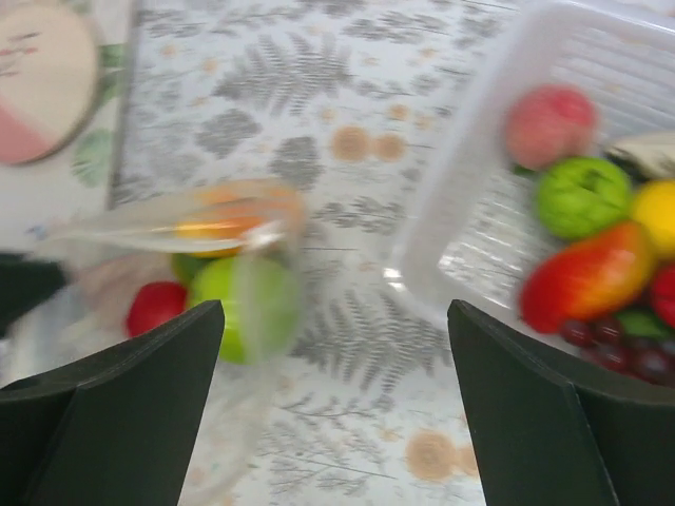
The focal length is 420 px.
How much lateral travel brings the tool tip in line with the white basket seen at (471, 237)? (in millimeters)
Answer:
128 to the right
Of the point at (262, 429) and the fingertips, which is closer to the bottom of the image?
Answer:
the point at (262, 429)
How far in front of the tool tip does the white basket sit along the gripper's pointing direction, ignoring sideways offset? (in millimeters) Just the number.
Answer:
186
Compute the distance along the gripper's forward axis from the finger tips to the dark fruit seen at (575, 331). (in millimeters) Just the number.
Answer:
78
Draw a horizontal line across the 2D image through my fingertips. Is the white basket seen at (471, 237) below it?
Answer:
no
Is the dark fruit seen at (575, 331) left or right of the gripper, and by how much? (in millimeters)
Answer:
182 to the right
